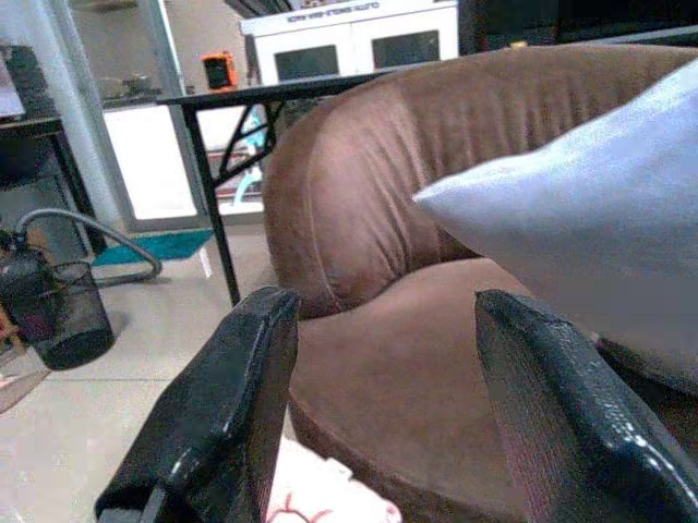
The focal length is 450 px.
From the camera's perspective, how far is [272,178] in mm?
664

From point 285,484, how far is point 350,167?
0.456m

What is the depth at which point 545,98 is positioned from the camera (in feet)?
2.566

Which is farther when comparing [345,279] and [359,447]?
[345,279]

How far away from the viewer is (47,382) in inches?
48.70

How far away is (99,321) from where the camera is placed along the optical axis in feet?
4.555

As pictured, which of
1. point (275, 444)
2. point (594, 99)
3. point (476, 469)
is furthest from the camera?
point (594, 99)

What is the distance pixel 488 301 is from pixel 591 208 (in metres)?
0.197

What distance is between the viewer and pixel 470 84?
81.0 centimetres

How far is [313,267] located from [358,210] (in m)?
0.120

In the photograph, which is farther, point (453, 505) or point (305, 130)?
point (305, 130)

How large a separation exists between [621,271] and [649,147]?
7.7 cm

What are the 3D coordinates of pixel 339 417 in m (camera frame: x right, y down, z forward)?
(-0.018, 0.176, 0.506)

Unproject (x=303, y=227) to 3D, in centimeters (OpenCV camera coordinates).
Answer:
(-7.3, -5.2, 63.4)

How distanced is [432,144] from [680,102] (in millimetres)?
570

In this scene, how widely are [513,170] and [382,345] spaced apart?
33.5 centimetres

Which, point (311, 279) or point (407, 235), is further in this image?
point (407, 235)

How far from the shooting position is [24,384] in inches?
47.09

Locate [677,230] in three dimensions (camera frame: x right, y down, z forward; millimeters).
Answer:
(178, -19, 244)

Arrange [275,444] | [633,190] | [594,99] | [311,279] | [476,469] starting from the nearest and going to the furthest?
[275,444] < [633,190] < [476,469] < [311,279] < [594,99]

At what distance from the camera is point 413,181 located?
2.558ft

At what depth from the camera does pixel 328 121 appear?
28.61 inches

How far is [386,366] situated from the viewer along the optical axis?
21.06 inches
